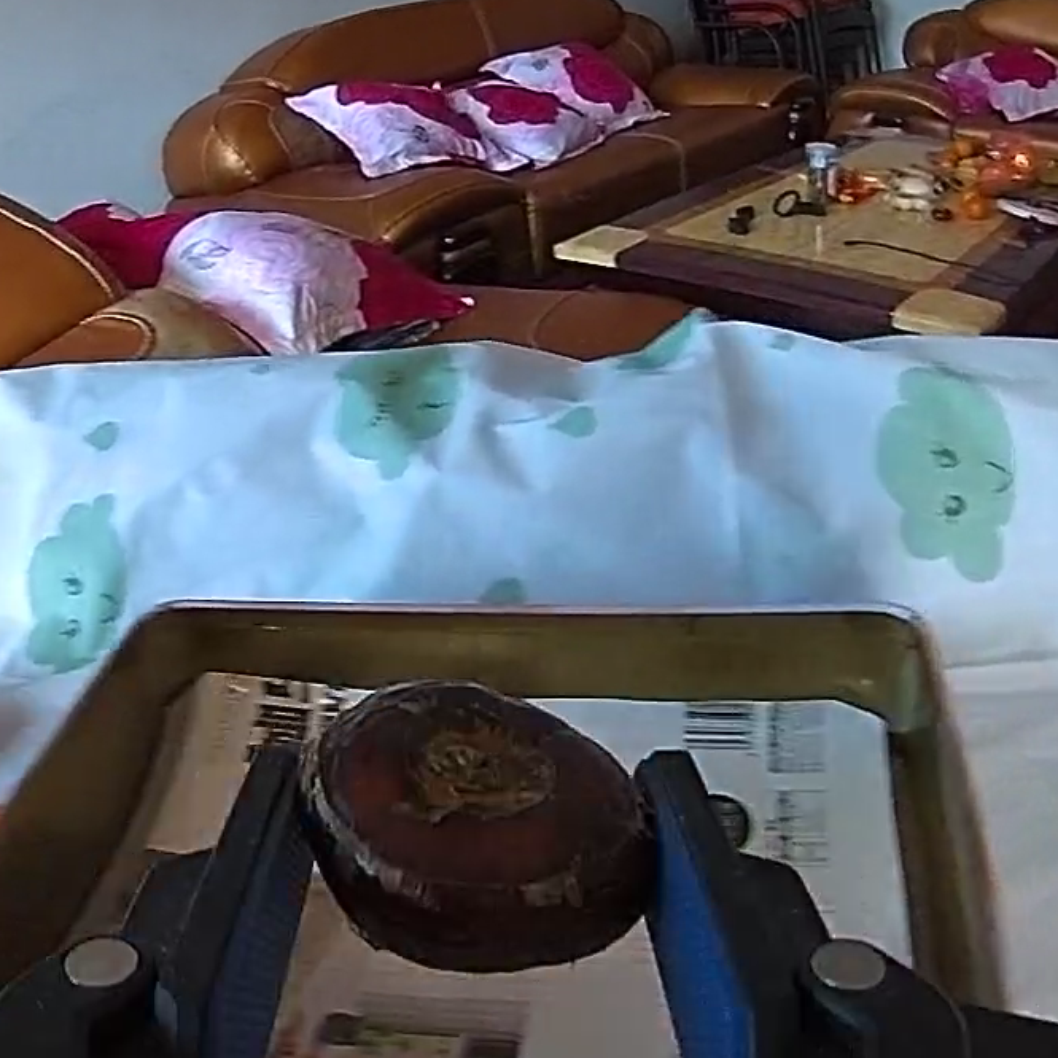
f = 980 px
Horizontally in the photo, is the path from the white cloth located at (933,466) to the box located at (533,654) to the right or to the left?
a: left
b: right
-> a
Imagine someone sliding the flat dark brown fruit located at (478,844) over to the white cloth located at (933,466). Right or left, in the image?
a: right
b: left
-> a
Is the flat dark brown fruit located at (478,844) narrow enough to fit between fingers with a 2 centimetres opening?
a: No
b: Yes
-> a
